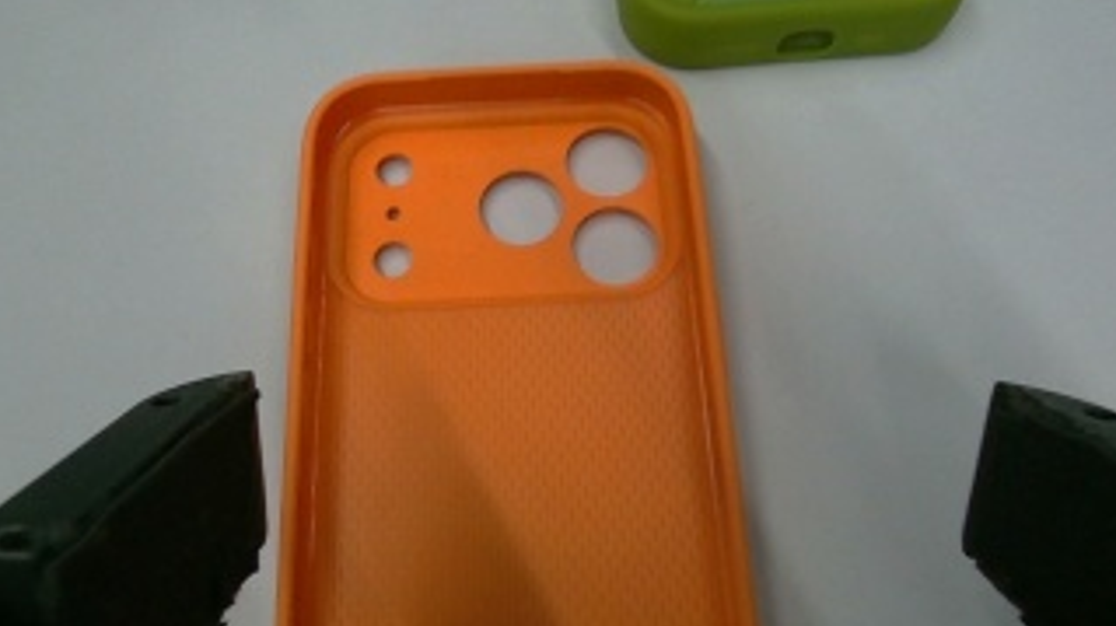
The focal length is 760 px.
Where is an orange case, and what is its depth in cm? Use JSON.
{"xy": [516, 610], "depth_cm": 12.7}
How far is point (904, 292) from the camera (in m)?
0.146
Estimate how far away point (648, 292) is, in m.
0.146
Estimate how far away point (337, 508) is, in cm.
13.4
